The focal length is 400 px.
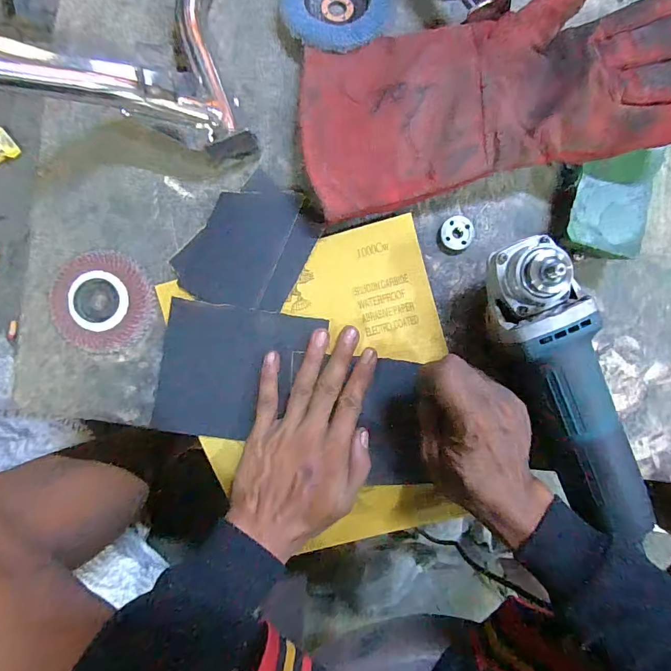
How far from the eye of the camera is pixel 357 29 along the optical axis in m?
0.34

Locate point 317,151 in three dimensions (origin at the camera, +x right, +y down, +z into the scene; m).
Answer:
(-0.013, -0.144, 0.315)

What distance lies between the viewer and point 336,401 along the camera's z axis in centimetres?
34.3

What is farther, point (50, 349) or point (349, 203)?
point (50, 349)

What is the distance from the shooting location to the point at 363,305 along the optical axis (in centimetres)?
35.4

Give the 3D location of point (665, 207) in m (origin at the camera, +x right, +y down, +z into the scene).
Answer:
(0.304, -0.118, 0.344)

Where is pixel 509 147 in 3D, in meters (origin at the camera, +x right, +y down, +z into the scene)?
(0.139, -0.150, 0.307)

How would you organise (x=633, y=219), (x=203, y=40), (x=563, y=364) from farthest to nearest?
(x=203, y=40) → (x=633, y=219) → (x=563, y=364)

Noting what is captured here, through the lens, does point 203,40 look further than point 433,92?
Yes

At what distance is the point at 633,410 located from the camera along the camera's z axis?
34.6 cm

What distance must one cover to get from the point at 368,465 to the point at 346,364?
86 mm

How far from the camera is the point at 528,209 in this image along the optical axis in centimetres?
34.8

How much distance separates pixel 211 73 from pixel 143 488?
433 mm

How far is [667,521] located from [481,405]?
0.32 m

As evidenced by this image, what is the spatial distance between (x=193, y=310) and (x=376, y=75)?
249mm

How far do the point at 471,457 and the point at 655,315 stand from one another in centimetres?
23.1

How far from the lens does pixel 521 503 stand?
0.30 m

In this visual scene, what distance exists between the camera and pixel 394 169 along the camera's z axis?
32.0 centimetres

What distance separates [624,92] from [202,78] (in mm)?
337

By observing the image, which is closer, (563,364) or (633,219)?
(563,364)

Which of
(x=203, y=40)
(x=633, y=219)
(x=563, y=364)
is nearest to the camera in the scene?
(x=563, y=364)

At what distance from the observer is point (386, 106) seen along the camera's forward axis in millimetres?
314

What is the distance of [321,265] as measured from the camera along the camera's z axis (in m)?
0.35
